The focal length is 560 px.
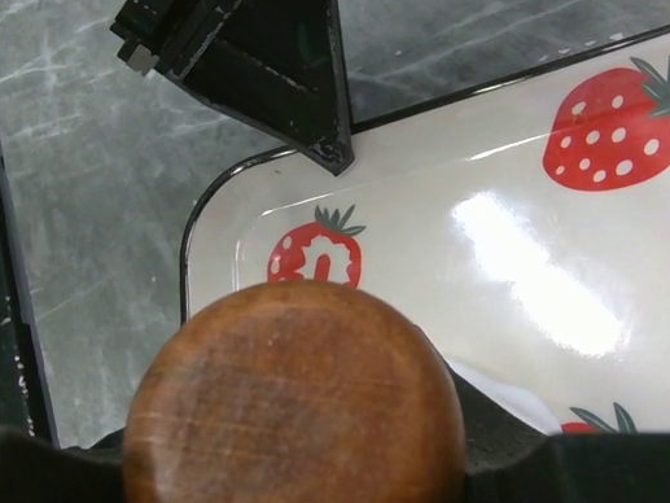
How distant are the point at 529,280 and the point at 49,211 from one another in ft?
0.91

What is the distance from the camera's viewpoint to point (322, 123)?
0.23 meters

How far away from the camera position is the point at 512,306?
210 mm

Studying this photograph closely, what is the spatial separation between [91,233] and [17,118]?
0.12 m

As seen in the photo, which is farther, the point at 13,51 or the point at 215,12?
the point at 13,51

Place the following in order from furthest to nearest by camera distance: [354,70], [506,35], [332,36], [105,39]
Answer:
[105,39]
[354,70]
[506,35]
[332,36]

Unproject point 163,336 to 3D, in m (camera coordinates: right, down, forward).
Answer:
(-0.084, 0.042, 0.281)

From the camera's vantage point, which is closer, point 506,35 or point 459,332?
point 459,332

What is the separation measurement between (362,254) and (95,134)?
196mm

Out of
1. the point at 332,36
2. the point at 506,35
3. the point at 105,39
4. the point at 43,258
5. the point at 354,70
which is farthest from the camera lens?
the point at 105,39

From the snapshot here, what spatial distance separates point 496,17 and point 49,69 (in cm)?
28.9

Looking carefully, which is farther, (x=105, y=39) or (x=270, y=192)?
(x=105, y=39)

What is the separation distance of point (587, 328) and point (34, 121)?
0.35 metres

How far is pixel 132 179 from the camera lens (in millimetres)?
319

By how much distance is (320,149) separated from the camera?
0.24m

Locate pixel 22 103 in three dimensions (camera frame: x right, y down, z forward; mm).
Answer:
(-203, -97, 382)

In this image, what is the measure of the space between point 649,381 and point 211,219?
19.6cm

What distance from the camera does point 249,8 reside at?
193mm

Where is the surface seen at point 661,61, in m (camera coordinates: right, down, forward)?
(0.127, -0.074, 0.211)

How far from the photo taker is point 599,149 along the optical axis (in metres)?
0.21

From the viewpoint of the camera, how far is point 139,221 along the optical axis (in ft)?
1.01

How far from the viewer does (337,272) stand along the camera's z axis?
0.24 m

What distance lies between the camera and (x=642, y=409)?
0.598ft
